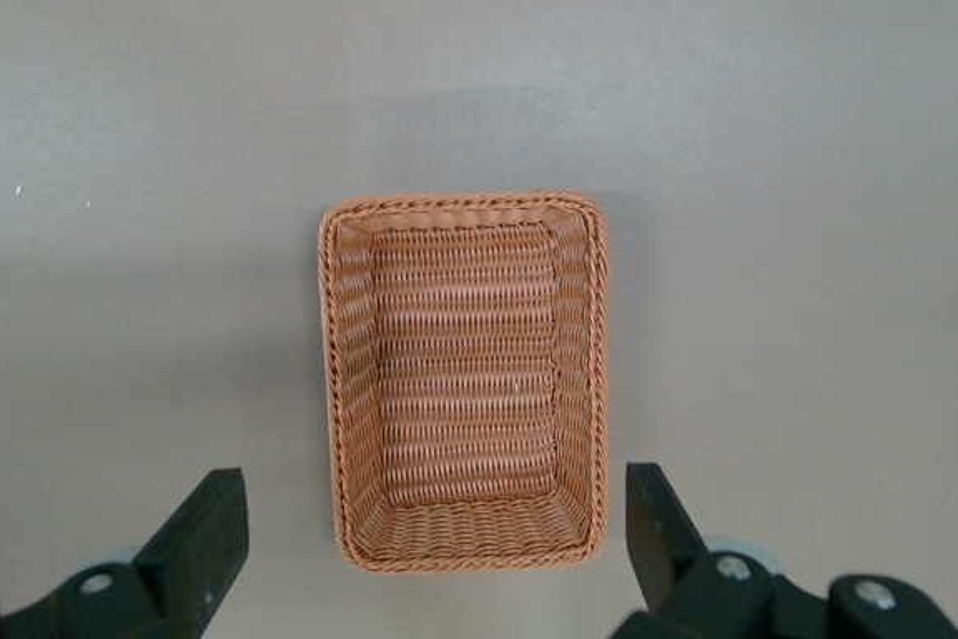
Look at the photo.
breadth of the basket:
9in
